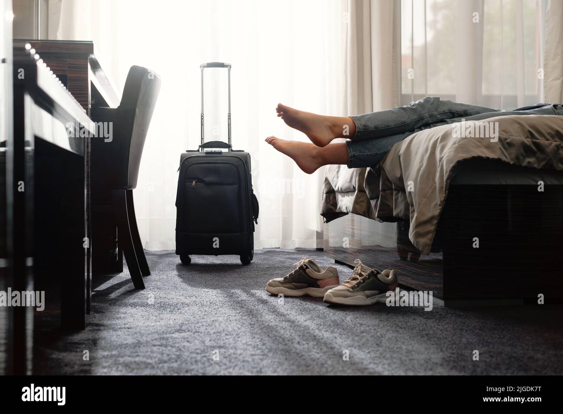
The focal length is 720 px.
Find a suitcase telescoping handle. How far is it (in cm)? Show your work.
Pixel: (228, 114)
Edges: (215, 62), (215, 142)
Apparent size = 142 - 62 = 80 px
Real size ≈ 43.7 cm
Depth = focal length × real size / apparent size = 720 × 43.7 / 80 = 393.3 cm
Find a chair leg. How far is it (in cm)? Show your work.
Pixel: (126, 236)
Edges: (116, 189), (137, 288)
Apparent size = √((137 - 116)² + (288 - 189)²) = 101 px
Real size ≈ 39.8 cm
Depth = focal length × real size / apparent size = 720 × 39.8 / 101 = 283.7 cm
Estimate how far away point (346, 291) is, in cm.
251.7
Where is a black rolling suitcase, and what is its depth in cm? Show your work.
Pixel: (216, 197)
Edges: (214, 62), (216, 254)
Apparent size = √((216 - 214)² + (254 - 62)²) = 192 px
Real size ≈ 92.6 cm
Depth = focal length × real size / apparent size = 720 × 92.6 / 192 = 347.2 cm
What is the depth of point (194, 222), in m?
3.452
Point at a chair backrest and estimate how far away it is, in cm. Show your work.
Pixel: (141, 113)
Edges: (131, 189), (142, 67)
Apparent size = √((142 - 131)² + (189 - 67)²) = 122 px
Real size ≈ 49.2 cm
Depth = focal length × real size / apparent size = 720 × 49.2 / 122 = 290.4 cm
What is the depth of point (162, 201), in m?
4.230
